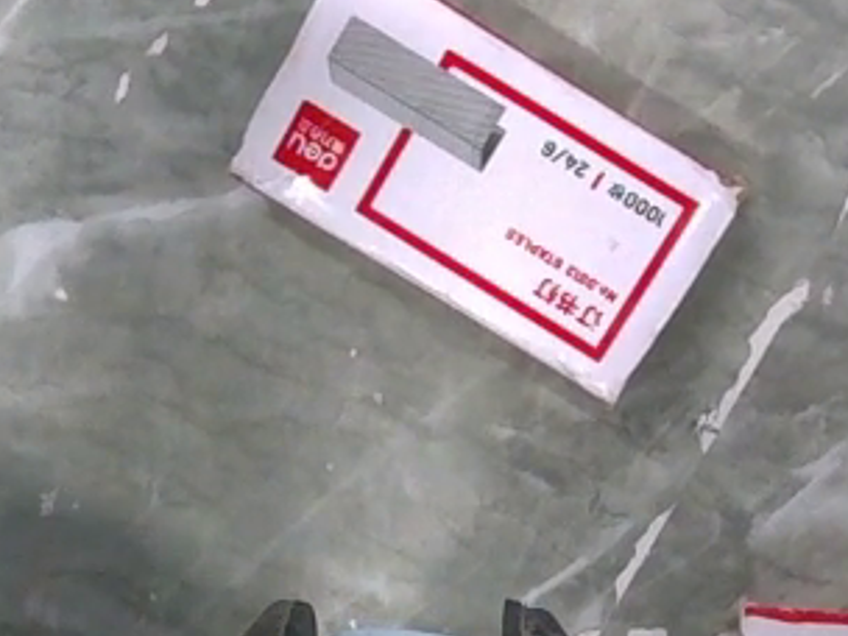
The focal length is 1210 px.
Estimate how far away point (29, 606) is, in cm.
21.3
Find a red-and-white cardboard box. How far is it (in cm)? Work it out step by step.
Position in the image: (428, 143)
Edge pixels: (287, 55), (678, 297)
Size in pixels = sqrt((678 - 287)^2 + (297 - 55)^2) = 460 px
Physical size ≈ 6.7 cm
Depth = focal length * physical size / size in pixels = 1210 * 6.7 / 460 = 17.6 cm
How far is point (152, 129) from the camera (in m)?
0.20
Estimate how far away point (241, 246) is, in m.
0.20
